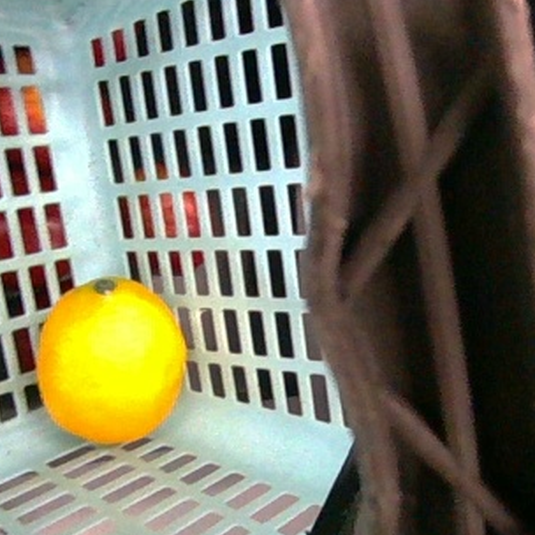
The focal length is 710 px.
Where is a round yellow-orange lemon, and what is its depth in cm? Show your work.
Location: (109, 359)
Opposite edges: (112, 277), (112, 444)
Size in the image = 444 - 277 = 167 px
Actual size ~ 7.4 cm
Depth = focal length * actual size / size in the image = 710 * 7.4 / 167 = 31.5 cm
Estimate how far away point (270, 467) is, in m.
0.308
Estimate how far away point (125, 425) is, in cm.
30.9
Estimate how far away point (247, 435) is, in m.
0.324
